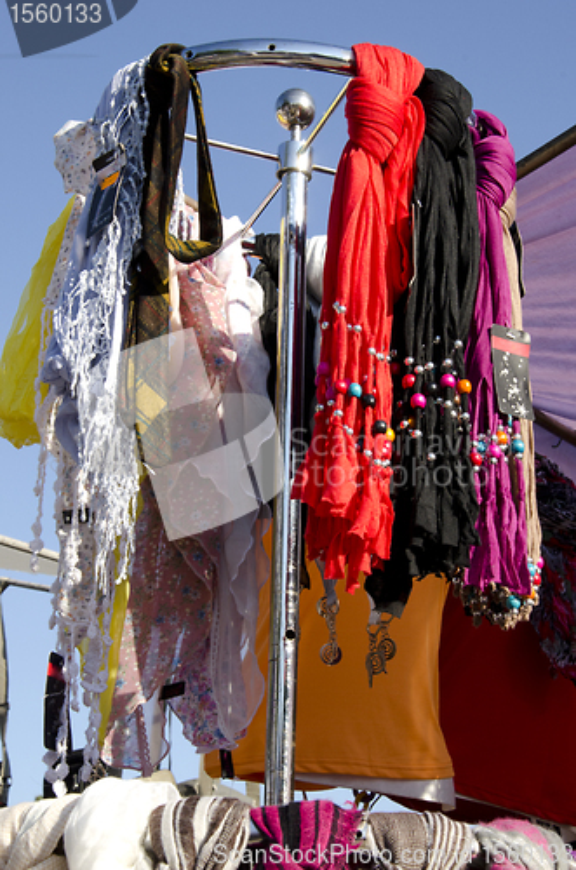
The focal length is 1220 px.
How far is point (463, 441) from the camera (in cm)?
165.5
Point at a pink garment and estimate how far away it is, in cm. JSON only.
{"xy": [195, 535], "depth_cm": 192.6}
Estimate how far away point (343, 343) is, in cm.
165.2
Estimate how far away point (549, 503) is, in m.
2.092
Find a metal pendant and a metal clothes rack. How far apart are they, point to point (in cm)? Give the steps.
Metal pendant: pixel (329, 618), depth ≈ 189.6 cm
Metal clothes rack: pixel (286, 369), depth ≈ 178.6 cm
Difference across the image ≈ 38.5 cm
Depth difference = 189.6 - 178.6 = 11.0 cm
Straight-line distance = √(difference across the image² + depth difference²) = √(38.5² + 11.0²) = 40.0 cm
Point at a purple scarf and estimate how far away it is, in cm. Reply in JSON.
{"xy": [479, 369], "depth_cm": 170.0}
